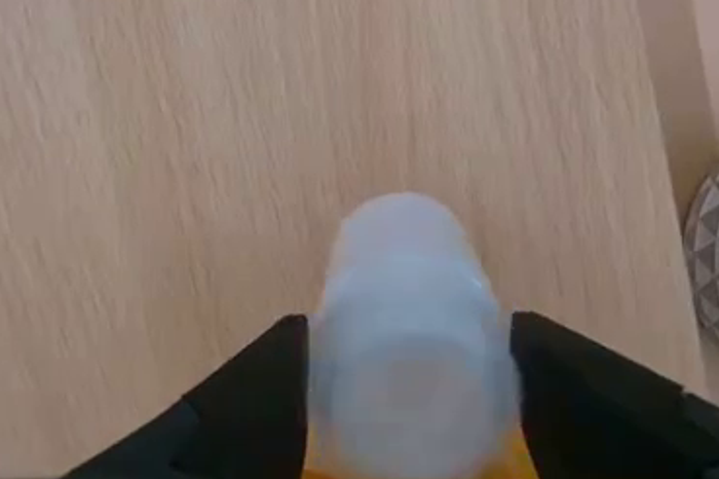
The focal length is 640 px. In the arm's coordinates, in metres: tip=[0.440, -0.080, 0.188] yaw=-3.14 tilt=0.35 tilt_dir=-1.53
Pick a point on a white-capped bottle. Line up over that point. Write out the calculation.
White-capped bottle: pixel (406, 351)
Going straight down, the gripper lands at: (415, 350)
Error right in the picture ≈ -0.003 m
Error up in the picture ≈ 0.003 m
Picture right, in the arm's axes = (cos(yaw), sin(yaw)) = (cos(-3.14), sin(-3.14)) = (-1.000, -0.002)
Picture up, in the arm's axes = (-sin(yaw), cos(yaw)) = (0.002, -1.000)
Move = error right · picture right + error up · picture up = -0.003 · (-1.000, -0.002) + 0.003 · (0.002, -1.000) = (0.003, -0.003) m
Target = tip + move = (0.440, -0.080) + (0.003, -0.003) = (0.443, -0.083) m
Distance to move = √(0.003² + (-0.003)²) = 0.004 m
Lined up before moving (within 0.02 m)? 0.004 < 0.02, so yes
